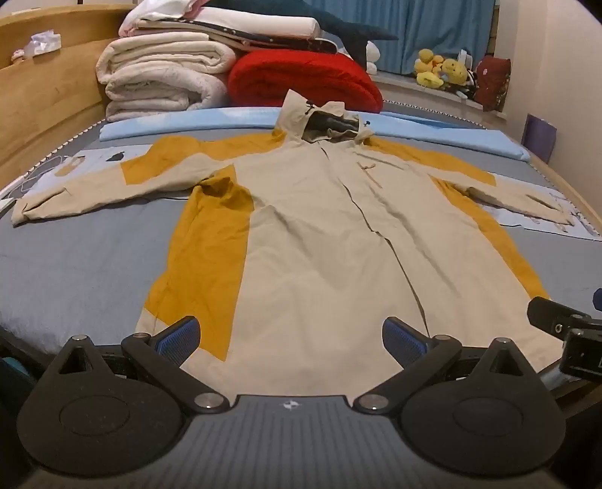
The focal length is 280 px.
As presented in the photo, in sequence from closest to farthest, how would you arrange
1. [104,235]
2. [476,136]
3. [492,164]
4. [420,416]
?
[420,416] → [104,235] → [492,164] → [476,136]

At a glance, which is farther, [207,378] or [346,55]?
[346,55]

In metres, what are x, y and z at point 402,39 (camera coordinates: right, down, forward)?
(0.829, -1.626, 1.544)

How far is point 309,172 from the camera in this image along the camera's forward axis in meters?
0.57

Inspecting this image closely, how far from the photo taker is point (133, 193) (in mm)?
484

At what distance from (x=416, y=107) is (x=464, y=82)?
43.1 centimetres

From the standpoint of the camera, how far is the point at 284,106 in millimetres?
690

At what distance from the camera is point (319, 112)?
0.69 meters

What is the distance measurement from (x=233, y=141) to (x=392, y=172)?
410 millimetres

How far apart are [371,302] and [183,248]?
25.3cm

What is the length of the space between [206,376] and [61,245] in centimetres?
38.3

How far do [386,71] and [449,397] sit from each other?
2.27 meters

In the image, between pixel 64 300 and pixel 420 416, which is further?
pixel 64 300

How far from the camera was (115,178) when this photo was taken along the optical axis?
1.819 ft

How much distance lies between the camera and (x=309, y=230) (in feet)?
1.34

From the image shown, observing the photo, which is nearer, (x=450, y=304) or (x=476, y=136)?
(x=450, y=304)

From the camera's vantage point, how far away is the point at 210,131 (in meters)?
0.79

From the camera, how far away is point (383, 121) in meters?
0.90

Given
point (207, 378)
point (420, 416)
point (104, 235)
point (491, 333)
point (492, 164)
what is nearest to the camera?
point (420, 416)

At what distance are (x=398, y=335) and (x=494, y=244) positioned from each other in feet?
1.45

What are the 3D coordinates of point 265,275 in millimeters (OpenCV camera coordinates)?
(-36, 29, 352)

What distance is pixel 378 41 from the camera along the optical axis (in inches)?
62.61

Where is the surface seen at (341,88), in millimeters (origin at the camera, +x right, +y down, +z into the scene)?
(169, -587, 864)
